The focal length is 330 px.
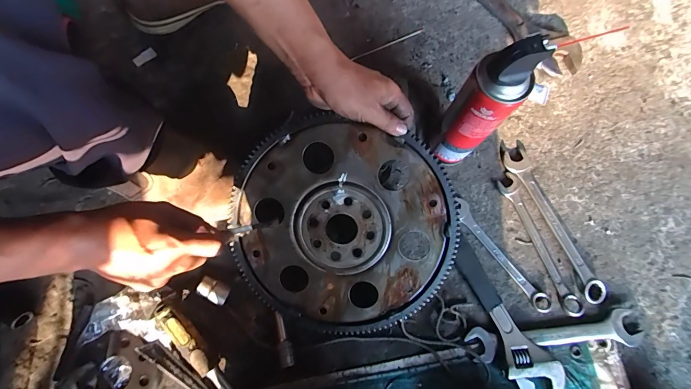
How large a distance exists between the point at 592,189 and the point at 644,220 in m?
0.087

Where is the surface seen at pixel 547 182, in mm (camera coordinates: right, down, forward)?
(323, -19, 535)

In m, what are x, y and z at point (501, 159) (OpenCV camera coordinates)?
(0.252, -0.057, 0.540)

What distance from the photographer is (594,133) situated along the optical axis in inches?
22.03

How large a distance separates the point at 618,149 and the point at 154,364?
2.486 ft

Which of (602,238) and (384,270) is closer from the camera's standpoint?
(384,270)

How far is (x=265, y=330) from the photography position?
1.554 feet

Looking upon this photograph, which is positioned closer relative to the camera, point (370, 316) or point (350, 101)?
point (350, 101)

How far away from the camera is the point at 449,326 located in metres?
0.478

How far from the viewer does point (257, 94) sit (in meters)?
0.568

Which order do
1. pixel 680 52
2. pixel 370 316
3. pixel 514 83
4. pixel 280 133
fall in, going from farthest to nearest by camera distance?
1. pixel 680 52
2. pixel 370 316
3. pixel 280 133
4. pixel 514 83

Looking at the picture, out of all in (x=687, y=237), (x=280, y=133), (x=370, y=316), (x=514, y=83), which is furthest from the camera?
(x=687, y=237)

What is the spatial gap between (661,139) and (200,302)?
0.762 meters

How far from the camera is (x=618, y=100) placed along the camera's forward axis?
0.570m

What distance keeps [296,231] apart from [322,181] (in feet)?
0.251

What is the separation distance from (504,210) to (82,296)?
24.19 inches

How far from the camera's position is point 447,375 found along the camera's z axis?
458 mm

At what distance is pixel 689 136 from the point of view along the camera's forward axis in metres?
0.544

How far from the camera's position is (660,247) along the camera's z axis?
1.671ft

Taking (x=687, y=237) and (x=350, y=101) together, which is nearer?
(x=350, y=101)

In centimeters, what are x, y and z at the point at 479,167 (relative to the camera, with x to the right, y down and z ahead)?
(21.6, -4.4, 54.0)

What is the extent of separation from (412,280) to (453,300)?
0.282ft

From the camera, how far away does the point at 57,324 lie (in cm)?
44.0
